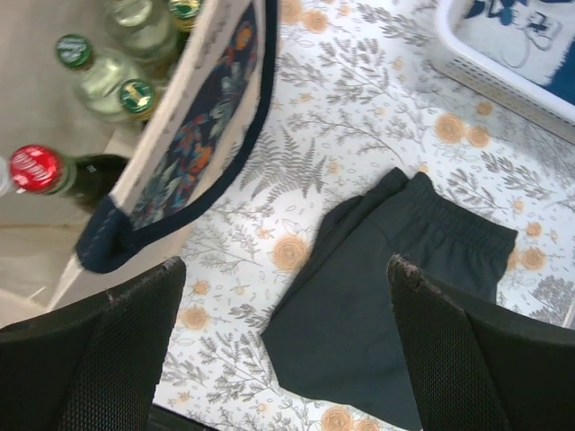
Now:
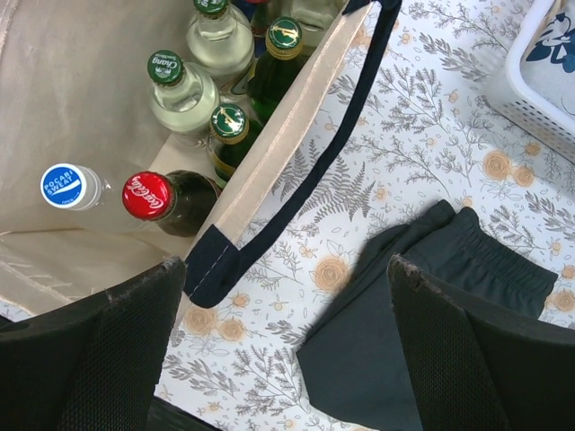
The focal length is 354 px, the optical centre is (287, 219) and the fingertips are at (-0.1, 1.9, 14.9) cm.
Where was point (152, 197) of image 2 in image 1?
[37, 169]
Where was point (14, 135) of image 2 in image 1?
out of view
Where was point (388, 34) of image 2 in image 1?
out of view
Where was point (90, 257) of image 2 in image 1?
[21, 249]
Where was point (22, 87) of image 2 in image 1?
out of view
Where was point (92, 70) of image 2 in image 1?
[4, 64]
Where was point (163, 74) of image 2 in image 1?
[71, 58]
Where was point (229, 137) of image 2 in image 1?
[139, 113]
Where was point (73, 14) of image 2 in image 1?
out of view
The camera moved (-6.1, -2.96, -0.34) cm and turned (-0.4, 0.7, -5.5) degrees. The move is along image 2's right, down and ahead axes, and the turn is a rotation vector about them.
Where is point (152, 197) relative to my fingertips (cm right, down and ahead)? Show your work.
Match in image 1: (37, 169)
Lens distortion: small
With the camera's turn undone = (37, 169) rotated by (0.4, -0.7, 5.5) degrees = (36, 142)
Shift in x = 36 - 152 = -116 px
Pixels from centre = 36 - 287 = -251 px
Depth = (focal length * move right - pixels from centre * move ahead) / shift = (354 * (-6.1) - (-251) * (-0.34)) / (-116) = (-2159.4 - 85.34) / (-116) = -2244.74 / (-116) = 19.4 cm
Right of the camera = (x - centre x) * depth / focal length = (152 - 287) * 19.4 / 354 = -7.4 cm
Down from the camera = (y - centre y) * depth / focal length = (197 - 219) * 19.4 / 354 = -1.2 cm
Offset = (right, down, depth) - fingertips = (-7.4, -1.2, 19.4) - (-0.1, 1.9, 14.9) = (-7.3, -3.1, 4.5) cm
Between the fingers? no
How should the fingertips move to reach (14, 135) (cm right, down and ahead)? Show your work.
Match in image 1: out of view, so can't triangulate
Depth by eye: about 21.2 cm
Right of the camera: about -16.6 cm
Down from the camera: about -5.1 cm
Offset = (right, down, depth) - fingertips = (-16.6, -5.1, 21.2) - (-0.1, 1.9, 14.9) = (-16.5, -7.0, 6.3) cm
Between the fingers? no
